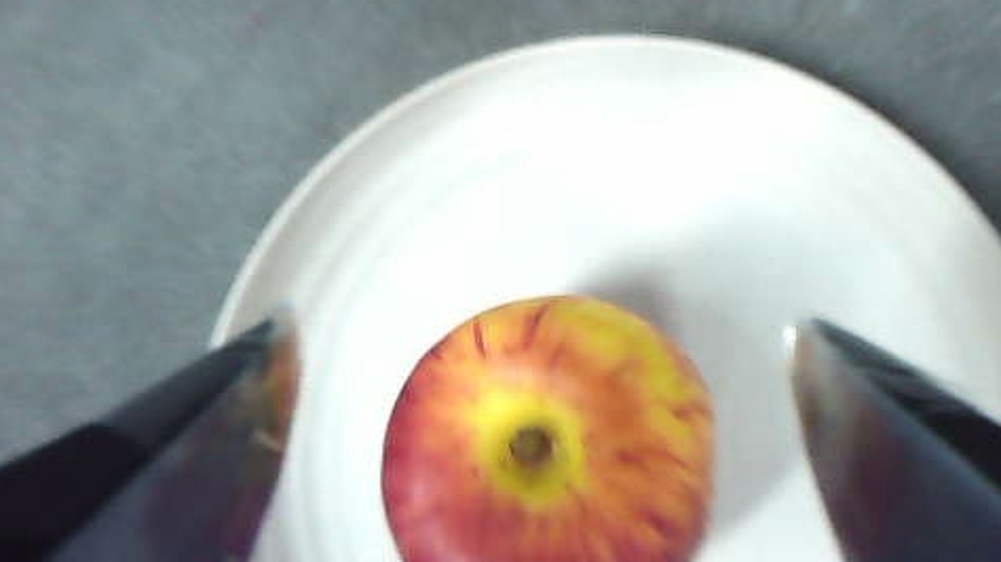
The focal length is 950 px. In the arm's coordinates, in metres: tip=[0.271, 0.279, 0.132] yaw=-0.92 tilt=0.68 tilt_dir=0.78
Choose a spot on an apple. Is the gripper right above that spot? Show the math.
Apple: pixel (548, 453)
Going straight down, the gripper lands at: (572, 366)
Gap right in the image ≈ -0.005 m
Gap up in the image ≈ -0.016 m
Image right, in the arm's axes = (cos(yaw), sin(yaw)) = (cos(-0.92), sin(-0.92)) = (0.606, -0.796)
Image up, in the arm's axes = (-sin(yaw), cos(yaw)) = (0.796, 0.606)
Move = gap right × image right + gap up × image up = -0.005 × (0.606, -0.796) + (-0.016) × (0.796, 0.606) = (-0.016, -0.006) m
New position = tip + move = (0.271, 0.279) + (-0.016, -0.006) = (0.255, 0.273) m
Length of the move = √((-0.016)² + (-0.006)²) = 0.017 m
Lined up (within 0.02 m)? 0.017 < 0.02, so yes
